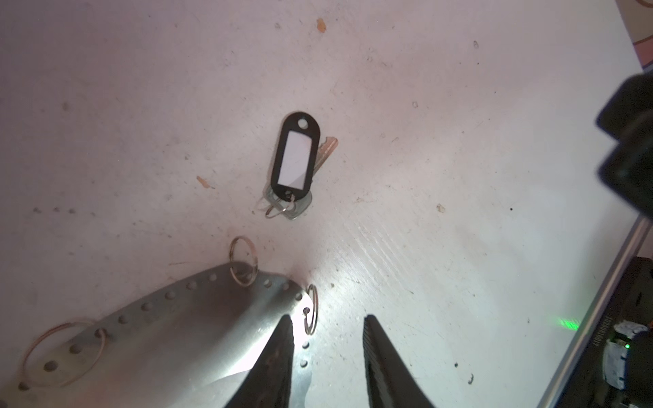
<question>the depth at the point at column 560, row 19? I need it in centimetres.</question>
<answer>Looks like 21.5 cm.</answer>
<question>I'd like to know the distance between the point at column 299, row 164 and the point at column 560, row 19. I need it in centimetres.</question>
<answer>I get 28.6 cm.</answer>
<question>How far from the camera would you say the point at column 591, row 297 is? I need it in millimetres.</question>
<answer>The depth is 217 mm.</answer>
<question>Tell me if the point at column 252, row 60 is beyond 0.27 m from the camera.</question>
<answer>no</answer>
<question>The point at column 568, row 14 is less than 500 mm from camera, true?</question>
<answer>yes</answer>
